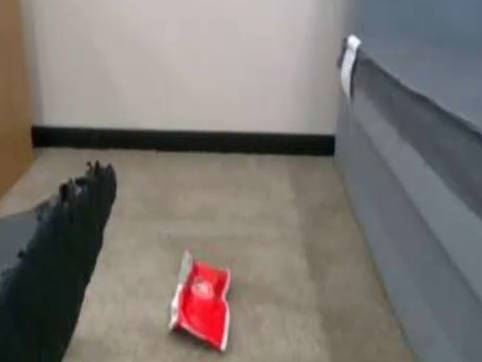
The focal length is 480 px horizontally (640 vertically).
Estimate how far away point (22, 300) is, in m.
0.078
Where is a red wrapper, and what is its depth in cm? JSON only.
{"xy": [198, 308], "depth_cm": 75.9}
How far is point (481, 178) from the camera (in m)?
0.491
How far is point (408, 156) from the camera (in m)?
0.690
